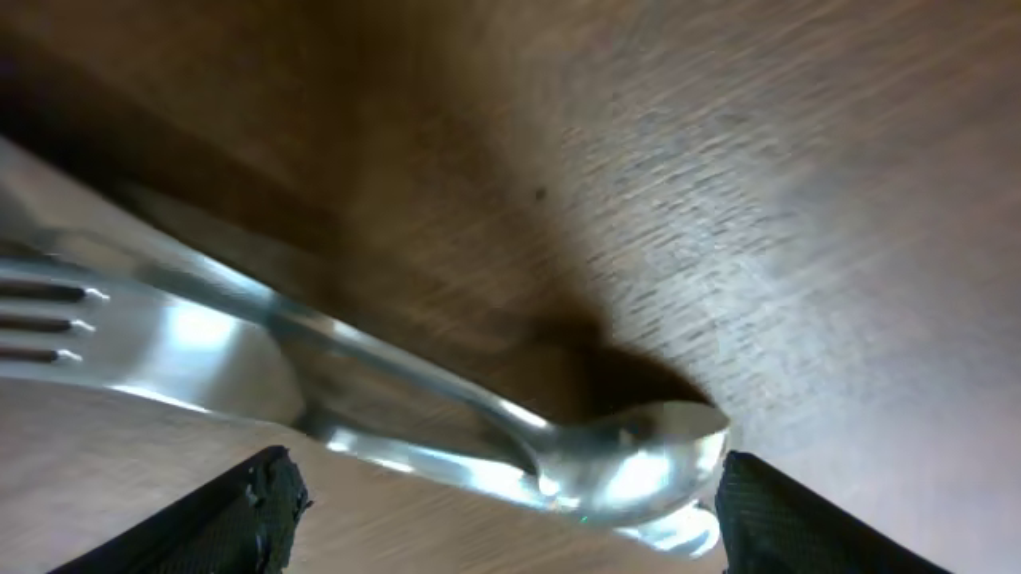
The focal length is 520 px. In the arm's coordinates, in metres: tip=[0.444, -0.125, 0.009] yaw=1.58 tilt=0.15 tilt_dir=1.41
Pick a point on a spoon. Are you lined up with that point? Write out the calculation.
Spoon: at (638, 455)
Spot straight below the gripper: (494, 420)
Gap right in the image ≈ 0.031 m
Gap up in the image ≈ -0.010 m
Image right, in the arm's axes = (cos(yaw), sin(yaw)) = (cos(1.58), sin(1.58)) = (-0.009, 1.000)
Image up, in the arm's axes = (-sin(yaw), cos(yaw)) = (-1.000, -0.009)
Move = gap right × image right + gap up × image up = 0.031 × (-0.009, 1.000) + (-0.010) × (-1.000, -0.009) = (0.010, 0.031) m
Target = tip + move = (0.444, -0.125) + (0.010, 0.031) = (0.454, -0.094) m
Length of the move = √(0.010² + 0.031²) = 0.033 m
Lined up (within 0.02 m)? 0.033 ≥ 0.02, so no
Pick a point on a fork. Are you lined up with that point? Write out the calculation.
Fork: at (145, 326)
Spot straight below the gripper: (494, 420)
Gap right in the image ≈ -0.058 m
Gap up in the image ≈ 0.031 m
Image right, in the arm's axes = (cos(yaw), sin(yaw)) = (cos(1.58), sin(1.58)) = (-0.009, 1.000)
Image up, in the arm's axes = (-sin(yaw), cos(yaw)) = (-1.000, -0.009)
Move = gap right × image right + gap up × image up = -0.058 × (-0.009, 1.000) + 0.031 × (-1.000, -0.009) = (-0.030, -0.058) m
Target = tip + move = (0.444, -0.125) + (-0.030, -0.058) = (0.414, -0.183) m
Length of the move = √((-0.030)² + (-0.058)²) = 0.065 m
Lined up (within 0.02 m)? 0.065 ≥ 0.02, so no
